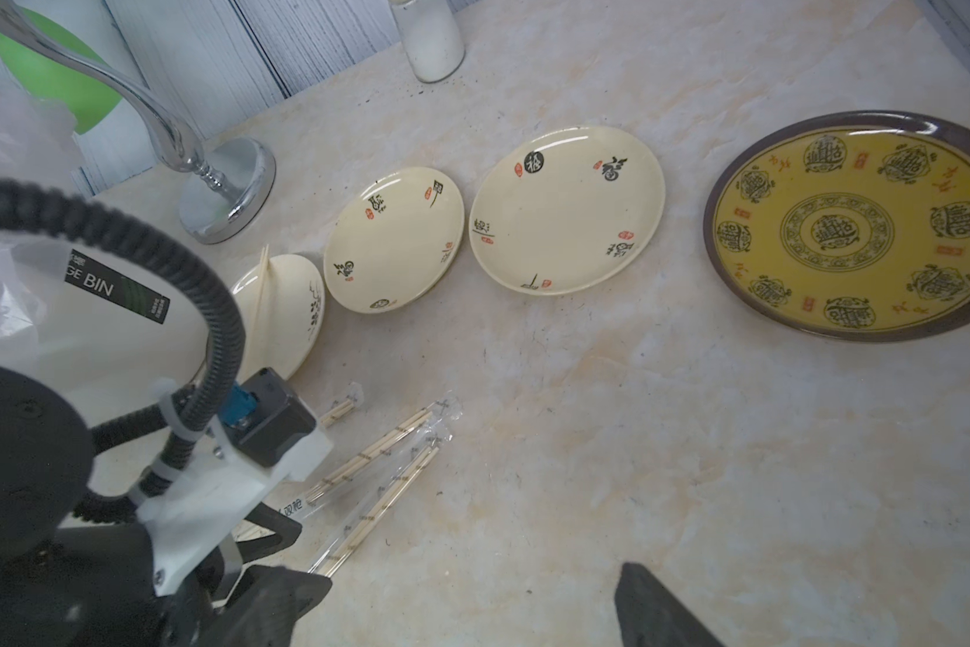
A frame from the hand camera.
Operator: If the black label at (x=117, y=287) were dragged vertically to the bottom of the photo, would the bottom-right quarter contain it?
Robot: no
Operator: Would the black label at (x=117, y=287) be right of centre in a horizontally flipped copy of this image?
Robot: yes
